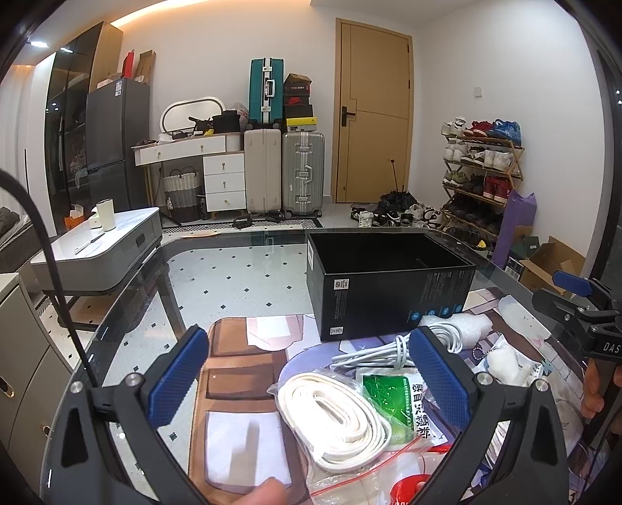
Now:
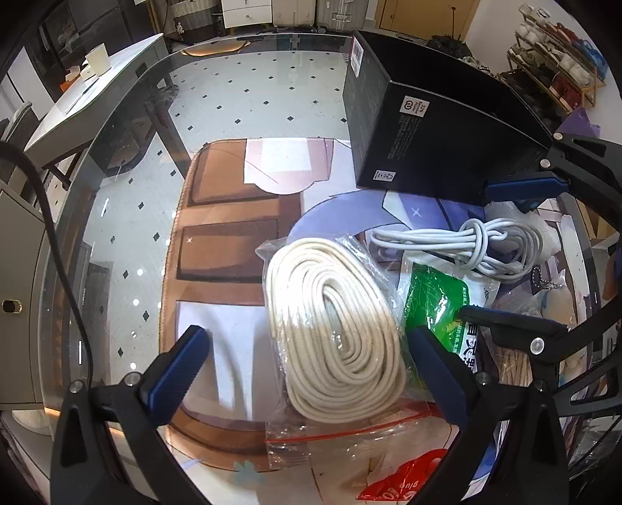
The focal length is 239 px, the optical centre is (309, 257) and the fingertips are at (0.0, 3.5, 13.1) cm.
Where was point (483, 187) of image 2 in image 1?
[408, 315]
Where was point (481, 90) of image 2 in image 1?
[401, 247]
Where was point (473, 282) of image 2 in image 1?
[410, 374]
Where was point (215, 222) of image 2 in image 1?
[231, 367]
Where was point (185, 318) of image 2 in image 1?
[214, 422]
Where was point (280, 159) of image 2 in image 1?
[270, 330]
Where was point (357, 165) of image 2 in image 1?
[319, 328]
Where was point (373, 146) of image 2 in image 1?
[324, 314]
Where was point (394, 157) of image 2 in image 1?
[338, 317]
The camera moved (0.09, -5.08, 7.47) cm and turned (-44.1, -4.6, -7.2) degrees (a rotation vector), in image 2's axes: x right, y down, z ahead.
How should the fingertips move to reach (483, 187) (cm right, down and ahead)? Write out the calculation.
Same point in image 1: (408, 315)
Lens distortion: too large to triangulate
Depth ≈ 13.1 cm
Right of the camera ≈ 12.3 cm
Down from the camera ≈ -5.0 cm
From the fingertips = (right, down, depth) − fingertips = (12.3, -5.0, 13.1) − (0.0, 3.5, 13.1) = (12.3, -8.5, 0.0) cm
Between the fingers? no
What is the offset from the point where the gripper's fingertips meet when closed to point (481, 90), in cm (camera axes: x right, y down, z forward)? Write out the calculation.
Same point in image 1: (401, 247)
Lens distortion: too large to triangulate
Depth ≈ 14.6 cm
Right of the camera ≈ 17.2 cm
Down from the camera ≈ -16.7 cm
From the fingertips = (right, down, depth) − fingertips = (17.2, -16.7, 14.6) − (0.0, 3.5, 13.1) = (17.2, -20.2, 1.5) cm
Between the fingers? no
